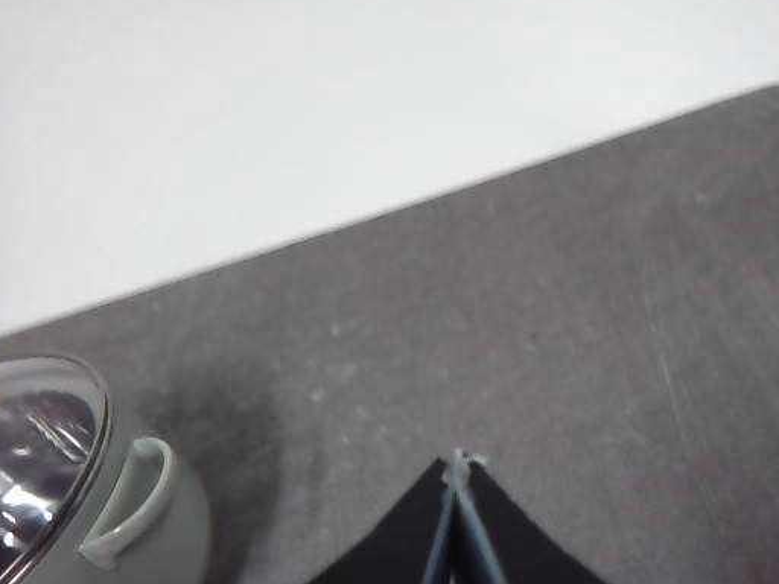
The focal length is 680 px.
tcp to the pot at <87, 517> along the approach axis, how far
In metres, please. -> About 0.182 m.
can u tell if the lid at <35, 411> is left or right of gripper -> Left.
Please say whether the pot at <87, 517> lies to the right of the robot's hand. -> No.
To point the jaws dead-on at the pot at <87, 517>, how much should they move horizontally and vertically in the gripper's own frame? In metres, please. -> 0.192 m left and 0.140 m down.
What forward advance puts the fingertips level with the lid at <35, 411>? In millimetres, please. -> About 304 mm.
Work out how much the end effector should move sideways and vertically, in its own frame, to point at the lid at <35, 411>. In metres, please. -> 0.288 m left and 0.141 m down.
